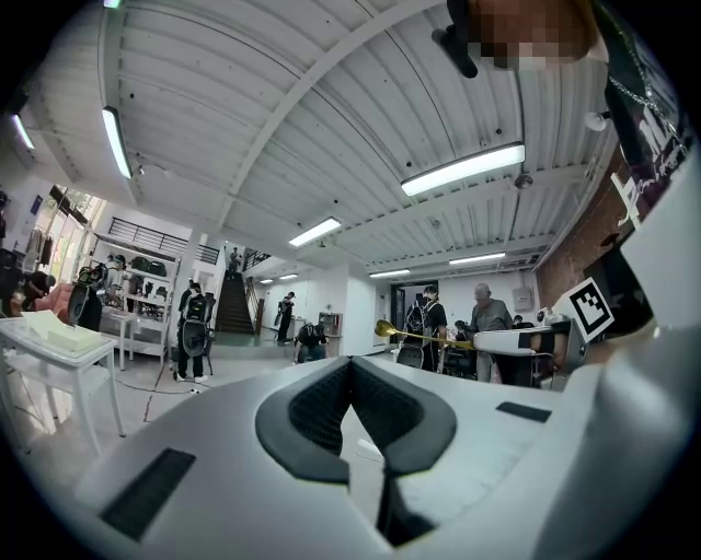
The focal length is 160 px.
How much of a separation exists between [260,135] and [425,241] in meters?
3.375

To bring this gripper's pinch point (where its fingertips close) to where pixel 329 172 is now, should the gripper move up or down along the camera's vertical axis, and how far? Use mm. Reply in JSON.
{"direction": "up", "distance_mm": 1372}

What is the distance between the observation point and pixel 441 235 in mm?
3053

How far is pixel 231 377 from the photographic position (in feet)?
7.135

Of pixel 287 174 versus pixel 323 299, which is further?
pixel 323 299

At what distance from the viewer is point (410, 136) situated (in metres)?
1.274

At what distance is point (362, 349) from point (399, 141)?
490.1 centimetres

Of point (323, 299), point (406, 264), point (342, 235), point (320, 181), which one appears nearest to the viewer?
point (320, 181)

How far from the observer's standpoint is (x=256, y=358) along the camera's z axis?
3.491 metres

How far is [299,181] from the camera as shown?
6.544ft

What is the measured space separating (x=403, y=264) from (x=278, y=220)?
3274 mm

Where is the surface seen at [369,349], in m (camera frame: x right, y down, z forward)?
(0.696, 2.285, 4.989)

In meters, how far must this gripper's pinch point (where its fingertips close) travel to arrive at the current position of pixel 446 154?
2.173

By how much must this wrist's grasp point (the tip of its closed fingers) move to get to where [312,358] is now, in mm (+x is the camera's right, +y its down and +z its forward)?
(-778, 1713, 3264)

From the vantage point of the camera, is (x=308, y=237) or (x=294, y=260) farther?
(x=294, y=260)

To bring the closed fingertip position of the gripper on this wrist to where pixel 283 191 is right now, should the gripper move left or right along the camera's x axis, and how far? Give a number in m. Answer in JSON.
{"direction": "left", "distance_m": 0.965}

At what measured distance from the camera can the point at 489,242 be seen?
298.1 cm

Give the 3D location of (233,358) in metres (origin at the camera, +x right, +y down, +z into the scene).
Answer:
(-2.588, 1.830, 3.101)

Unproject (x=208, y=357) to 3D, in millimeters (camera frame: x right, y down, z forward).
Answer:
(-2357, 1346, 2148)

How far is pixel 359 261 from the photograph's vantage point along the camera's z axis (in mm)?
4796

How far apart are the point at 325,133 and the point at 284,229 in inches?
89.85

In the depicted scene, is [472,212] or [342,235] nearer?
[472,212]

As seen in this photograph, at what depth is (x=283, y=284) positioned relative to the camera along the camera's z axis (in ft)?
20.566

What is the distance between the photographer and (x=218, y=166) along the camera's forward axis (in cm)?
160.8

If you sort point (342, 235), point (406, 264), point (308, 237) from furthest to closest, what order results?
point (406, 264) > point (342, 235) > point (308, 237)

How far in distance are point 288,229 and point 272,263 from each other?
2.307 m

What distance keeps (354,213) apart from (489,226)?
2.563 metres
